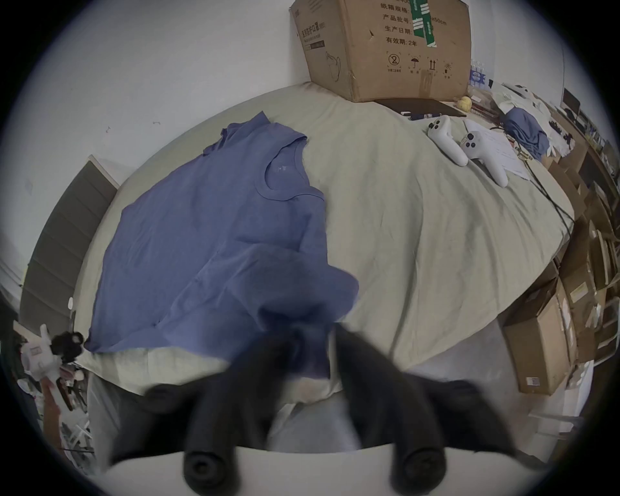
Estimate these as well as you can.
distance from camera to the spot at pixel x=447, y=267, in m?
Somewhere near 0.168 m.

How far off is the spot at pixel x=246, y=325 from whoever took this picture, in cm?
The camera is 16.5 cm from the spot at pixel x=246, y=325.

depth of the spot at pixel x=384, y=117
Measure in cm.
The spot at pixel x=384, y=117 sits about 34.5 cm away.

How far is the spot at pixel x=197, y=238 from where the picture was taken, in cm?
Looks like 24.6 cm.

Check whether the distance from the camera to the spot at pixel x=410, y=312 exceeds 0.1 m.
yes

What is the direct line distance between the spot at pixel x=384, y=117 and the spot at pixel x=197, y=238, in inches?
roughly 18.5 in

